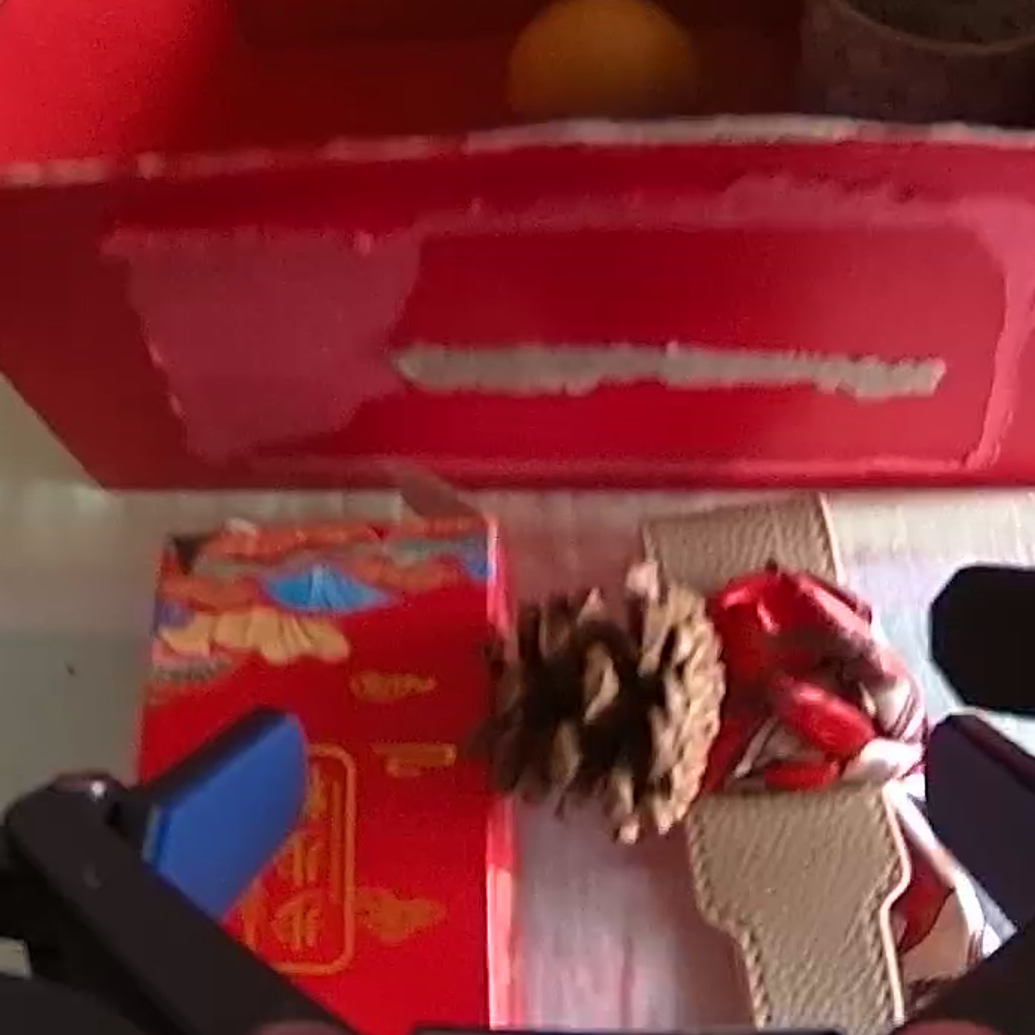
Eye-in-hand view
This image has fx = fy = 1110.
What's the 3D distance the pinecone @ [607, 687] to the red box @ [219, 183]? 11.5 cm.
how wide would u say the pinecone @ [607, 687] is 4.6 cm.
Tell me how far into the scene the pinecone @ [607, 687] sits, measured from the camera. 19.8 cm.
